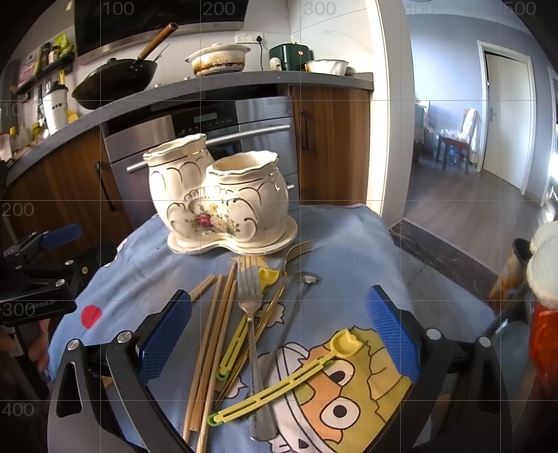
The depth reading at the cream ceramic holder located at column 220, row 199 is 21.8cm.
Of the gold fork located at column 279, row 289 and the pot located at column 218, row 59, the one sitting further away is the pot.
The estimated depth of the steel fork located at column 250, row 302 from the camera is 20.0cm.
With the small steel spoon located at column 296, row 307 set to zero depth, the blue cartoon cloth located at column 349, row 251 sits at 5.9cm.
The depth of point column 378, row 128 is 82.2cm.
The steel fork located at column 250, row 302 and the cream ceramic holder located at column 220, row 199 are 11.1cm apart.
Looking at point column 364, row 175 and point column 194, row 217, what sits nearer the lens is point column 194, row 217.
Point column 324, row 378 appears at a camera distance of 13.7cm.
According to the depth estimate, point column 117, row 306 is 20.0cm from the camera.
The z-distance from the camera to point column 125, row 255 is 28.1cm.
